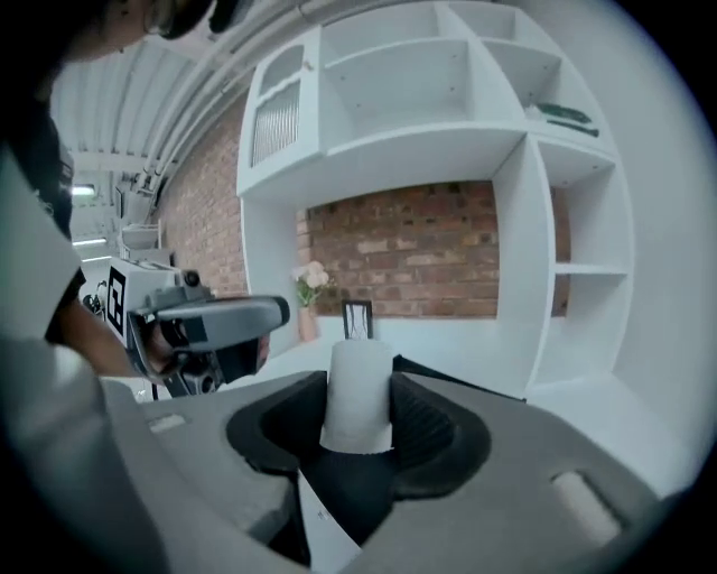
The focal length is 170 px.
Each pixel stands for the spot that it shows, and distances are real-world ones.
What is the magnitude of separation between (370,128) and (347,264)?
531mm

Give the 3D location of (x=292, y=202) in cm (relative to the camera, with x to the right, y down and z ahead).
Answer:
(-23.8, -30.1, 54.9)

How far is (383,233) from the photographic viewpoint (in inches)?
24.28

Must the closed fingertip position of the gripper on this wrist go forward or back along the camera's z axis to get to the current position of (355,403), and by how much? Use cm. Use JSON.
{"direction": "back", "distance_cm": 1.9}

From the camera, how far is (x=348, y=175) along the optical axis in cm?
40.8

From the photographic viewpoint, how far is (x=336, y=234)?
0.683 m

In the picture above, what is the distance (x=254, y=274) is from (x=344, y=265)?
34.4cm

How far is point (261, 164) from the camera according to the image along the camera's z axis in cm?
35.7

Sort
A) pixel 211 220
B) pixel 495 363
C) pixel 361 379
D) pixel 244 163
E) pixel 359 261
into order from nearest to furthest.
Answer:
1. pixel 361 379
2. pixel 244 163
3. pixel 495 363
4. pixel 359 261
5. pixel 211 220

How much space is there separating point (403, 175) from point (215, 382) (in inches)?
22.69

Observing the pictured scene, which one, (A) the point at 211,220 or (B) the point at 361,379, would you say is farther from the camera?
(A) the point at 211,220

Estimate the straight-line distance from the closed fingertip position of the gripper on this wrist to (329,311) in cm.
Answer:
66.0

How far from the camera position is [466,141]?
0.249m

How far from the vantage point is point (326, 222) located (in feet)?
2.262

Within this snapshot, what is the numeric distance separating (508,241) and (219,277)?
5.294ft

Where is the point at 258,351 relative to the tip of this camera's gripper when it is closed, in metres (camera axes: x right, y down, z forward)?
(-0.095, 0.013, 0.043)

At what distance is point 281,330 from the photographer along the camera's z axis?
55.6 cm

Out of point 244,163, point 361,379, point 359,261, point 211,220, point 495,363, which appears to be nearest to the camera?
point 361,379

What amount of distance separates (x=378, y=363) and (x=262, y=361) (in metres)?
0.135

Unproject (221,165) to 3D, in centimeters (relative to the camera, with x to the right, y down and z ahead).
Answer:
(-106.3, -93.1, 91.8)

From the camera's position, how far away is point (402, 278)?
620 millimetres

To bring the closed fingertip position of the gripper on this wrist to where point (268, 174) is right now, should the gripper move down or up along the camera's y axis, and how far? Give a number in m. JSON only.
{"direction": "up", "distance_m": 0.337}

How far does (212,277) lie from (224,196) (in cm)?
63.2

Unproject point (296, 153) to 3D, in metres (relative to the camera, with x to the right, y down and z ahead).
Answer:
(-0.143, -0.304, 0.314)

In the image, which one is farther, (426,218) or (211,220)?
(211,220)

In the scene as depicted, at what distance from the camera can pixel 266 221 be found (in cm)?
50.4

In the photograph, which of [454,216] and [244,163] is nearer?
[244,163]
